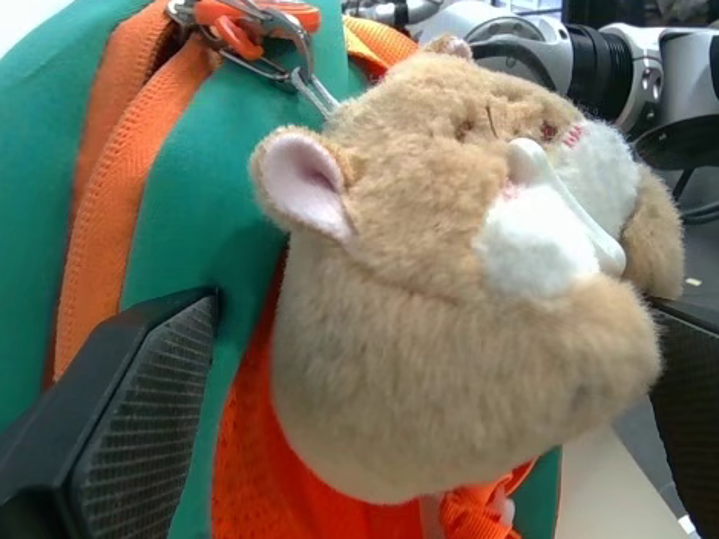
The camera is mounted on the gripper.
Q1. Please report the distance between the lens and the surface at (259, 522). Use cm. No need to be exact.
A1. 11

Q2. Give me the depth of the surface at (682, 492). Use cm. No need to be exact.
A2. 8

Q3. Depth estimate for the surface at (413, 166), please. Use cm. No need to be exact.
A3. 9

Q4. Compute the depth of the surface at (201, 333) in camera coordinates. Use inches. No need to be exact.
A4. 4

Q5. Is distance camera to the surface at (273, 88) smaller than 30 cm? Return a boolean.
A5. true

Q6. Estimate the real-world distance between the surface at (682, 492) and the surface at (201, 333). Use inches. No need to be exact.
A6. 3

